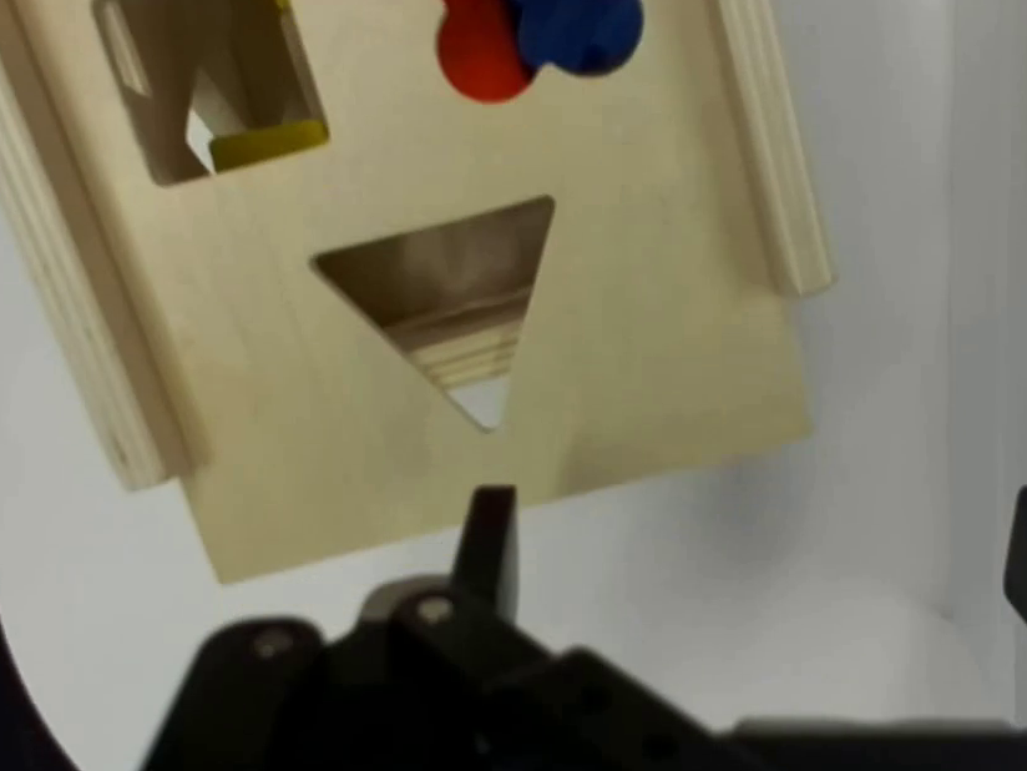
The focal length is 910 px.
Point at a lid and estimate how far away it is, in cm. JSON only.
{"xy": [671, 378], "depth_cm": 18.3}
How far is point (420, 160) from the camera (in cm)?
17.1
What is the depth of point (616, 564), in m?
0.325
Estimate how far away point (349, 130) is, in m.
0.170
